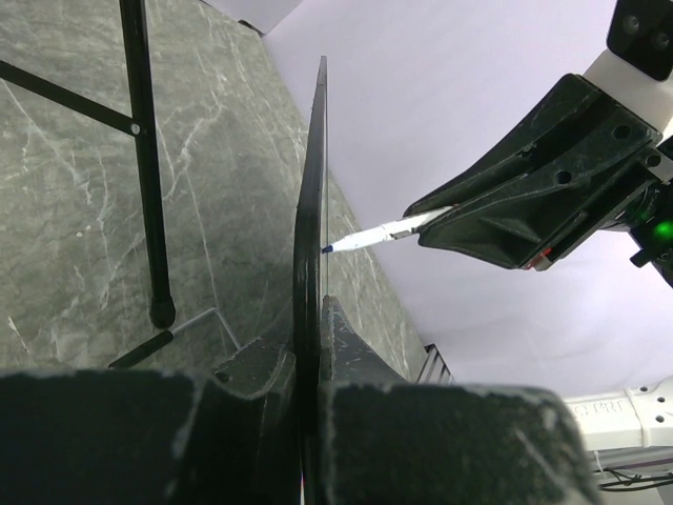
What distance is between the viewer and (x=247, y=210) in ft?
1.666

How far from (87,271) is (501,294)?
65.8 centimetres

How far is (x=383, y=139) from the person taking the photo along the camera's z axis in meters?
0.771

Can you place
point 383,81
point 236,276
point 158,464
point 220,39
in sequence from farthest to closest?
point 383,81, point 220,39, point 236,276, point 158,464

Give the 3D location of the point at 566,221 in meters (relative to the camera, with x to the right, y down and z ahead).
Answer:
(0.130, -0.019, 0.230)

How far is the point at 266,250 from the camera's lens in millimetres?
505

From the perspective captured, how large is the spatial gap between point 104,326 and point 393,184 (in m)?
0.588

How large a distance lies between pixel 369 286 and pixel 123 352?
458 millimetres

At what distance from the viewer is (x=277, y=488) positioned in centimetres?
7.3

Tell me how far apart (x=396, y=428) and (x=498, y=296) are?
0.776 metres

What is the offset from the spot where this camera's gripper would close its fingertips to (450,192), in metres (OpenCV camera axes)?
(0.069, -0.052, 0.075)

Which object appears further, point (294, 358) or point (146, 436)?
point (294, 358)

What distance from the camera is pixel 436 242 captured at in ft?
0.730

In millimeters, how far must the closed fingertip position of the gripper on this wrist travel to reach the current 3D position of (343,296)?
466

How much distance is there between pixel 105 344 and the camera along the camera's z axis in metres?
0.294

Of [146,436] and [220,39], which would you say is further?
[220,39]

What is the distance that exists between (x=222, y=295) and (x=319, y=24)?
0.605 m

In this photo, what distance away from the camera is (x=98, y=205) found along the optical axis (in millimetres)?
338

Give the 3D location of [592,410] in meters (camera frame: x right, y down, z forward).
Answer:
(0.285, 0.172, 0.451)

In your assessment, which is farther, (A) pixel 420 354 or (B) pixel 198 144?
(A) pixel 420 354

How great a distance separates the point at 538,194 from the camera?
0.698 ft

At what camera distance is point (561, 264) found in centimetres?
69.6

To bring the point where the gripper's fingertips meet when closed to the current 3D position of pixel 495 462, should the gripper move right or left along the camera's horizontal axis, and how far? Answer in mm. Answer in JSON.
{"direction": "right", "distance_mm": 18}

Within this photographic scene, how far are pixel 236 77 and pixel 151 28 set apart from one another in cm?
14.7

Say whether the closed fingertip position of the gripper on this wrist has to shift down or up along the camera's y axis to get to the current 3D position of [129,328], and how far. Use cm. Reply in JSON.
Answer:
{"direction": "down", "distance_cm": 3.9}

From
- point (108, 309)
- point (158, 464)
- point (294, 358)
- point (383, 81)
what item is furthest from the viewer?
point (383, 81)

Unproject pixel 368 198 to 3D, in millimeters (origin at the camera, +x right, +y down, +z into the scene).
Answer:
(66, -111, 806)
